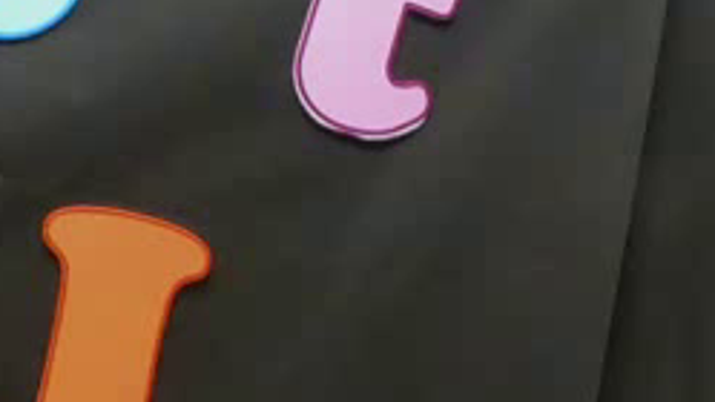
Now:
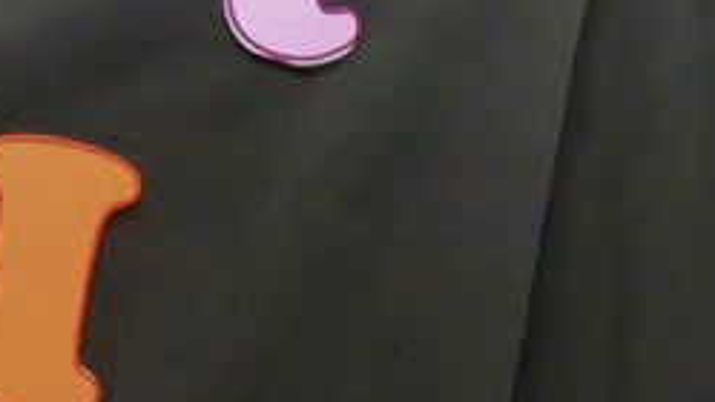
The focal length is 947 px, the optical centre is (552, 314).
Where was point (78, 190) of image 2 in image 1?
[147, 264]
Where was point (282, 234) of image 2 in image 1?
[354, 307]
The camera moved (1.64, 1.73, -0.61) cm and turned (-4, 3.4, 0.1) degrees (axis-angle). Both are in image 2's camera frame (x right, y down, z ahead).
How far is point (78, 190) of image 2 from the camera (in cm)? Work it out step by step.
Match in image 1: (147, 264)
Lens distortion: too large to triangulate
Estimated depth ≈ 70.9 cm
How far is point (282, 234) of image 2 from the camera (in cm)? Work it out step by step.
Match in image 1: (354, 307)
Lens distortion: too large to triangulate
Estimated depth ≈ 82.1 cm
